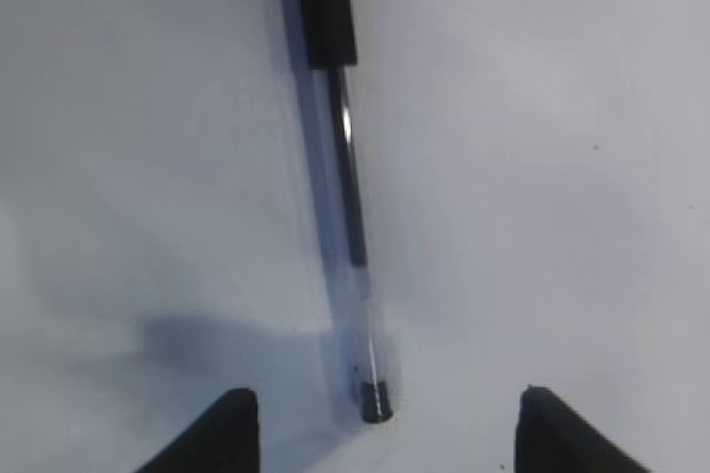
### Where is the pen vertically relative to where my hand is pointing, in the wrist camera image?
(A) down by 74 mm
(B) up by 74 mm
B

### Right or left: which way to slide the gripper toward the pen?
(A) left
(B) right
A

